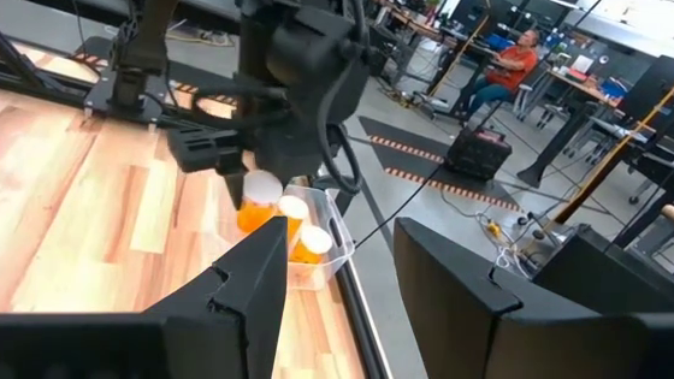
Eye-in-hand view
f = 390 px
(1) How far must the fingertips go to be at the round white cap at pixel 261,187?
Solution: approx. 304 mm
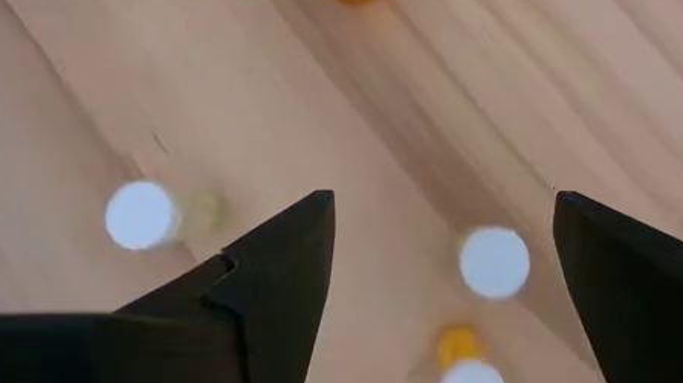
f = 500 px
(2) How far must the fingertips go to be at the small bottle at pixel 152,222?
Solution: approx. 141 mm
